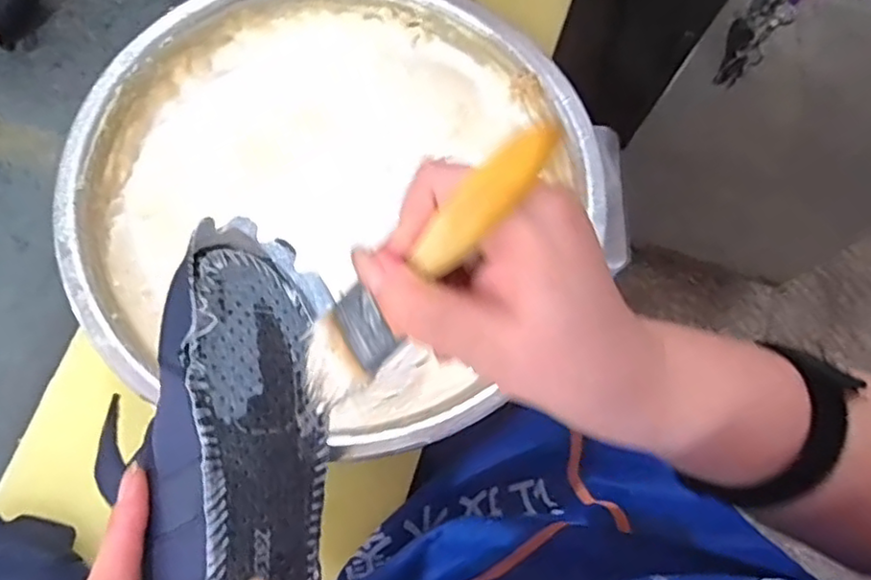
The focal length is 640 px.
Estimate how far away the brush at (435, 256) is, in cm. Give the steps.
Edges: (555, 124), (309, 392)
Actual size parallel to the image plane ≈ 13.7 cm
Apparent size = √((555 − 309)² + (392 − 124)²) = 364 px
Depth = focal length × actual size / apparent size = 640 × 13.7 / 364 = 24.1 cm
